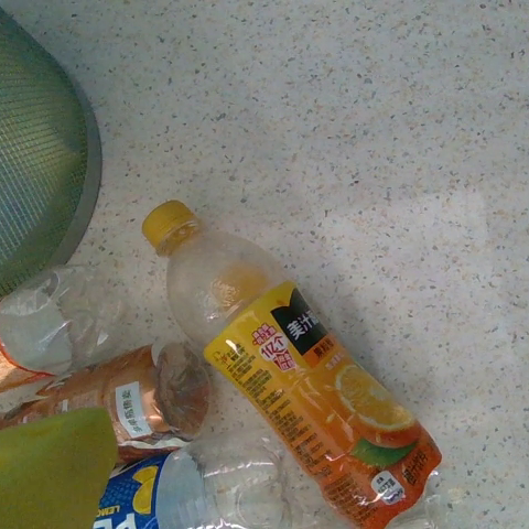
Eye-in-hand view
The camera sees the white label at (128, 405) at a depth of 8.3 in.
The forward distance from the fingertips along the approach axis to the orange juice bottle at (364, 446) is 3.0 in.
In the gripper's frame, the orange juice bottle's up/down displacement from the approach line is 3.6 in down.
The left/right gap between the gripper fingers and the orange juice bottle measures 0.7 in to the right.
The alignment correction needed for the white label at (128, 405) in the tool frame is 3.8 in to the left and 3.2 in down.
